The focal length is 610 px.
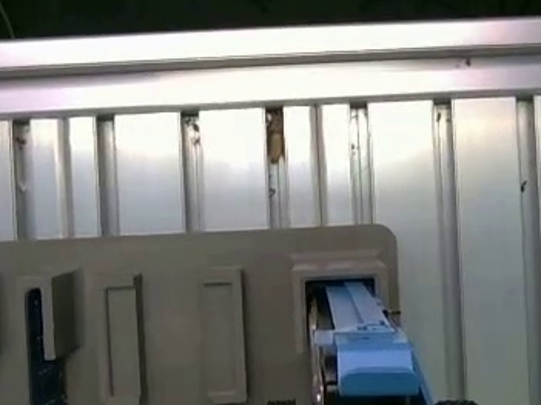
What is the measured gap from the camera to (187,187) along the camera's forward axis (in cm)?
29.7

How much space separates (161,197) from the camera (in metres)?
0.295

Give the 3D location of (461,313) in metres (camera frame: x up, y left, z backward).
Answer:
(-0.053, -0.091, -0.285)

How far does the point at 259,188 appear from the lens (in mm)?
291

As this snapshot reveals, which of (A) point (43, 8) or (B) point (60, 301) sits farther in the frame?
(A) point (43, 8)

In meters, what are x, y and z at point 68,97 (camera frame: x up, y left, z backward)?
(0.050, 0.095, -0.298)

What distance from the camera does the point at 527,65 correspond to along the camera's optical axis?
28.1cm

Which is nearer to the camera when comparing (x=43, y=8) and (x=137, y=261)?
(x=137, y=261)

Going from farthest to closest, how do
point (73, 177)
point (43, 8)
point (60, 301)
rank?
point (43, 8) > point (73, 177) > point (60, 301)

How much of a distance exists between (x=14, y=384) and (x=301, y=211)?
0.154 m

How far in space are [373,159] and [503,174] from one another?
0.063 metres

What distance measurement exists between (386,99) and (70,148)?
0.496ft

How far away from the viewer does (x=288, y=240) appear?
282mm

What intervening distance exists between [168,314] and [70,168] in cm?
8.4

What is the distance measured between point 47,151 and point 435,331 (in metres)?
0.203

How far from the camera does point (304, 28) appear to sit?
0.944 ft

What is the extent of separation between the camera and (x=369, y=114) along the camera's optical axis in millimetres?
287

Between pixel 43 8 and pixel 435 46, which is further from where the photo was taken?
pixel 43 8

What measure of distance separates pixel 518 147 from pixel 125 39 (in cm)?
19.4

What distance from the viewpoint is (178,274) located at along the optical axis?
285 mm

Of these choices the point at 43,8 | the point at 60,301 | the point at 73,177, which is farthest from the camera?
the point at 43,8

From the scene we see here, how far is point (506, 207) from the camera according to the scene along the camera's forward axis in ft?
0.929

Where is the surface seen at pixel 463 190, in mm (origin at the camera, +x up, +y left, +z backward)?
(6, -92, -285)
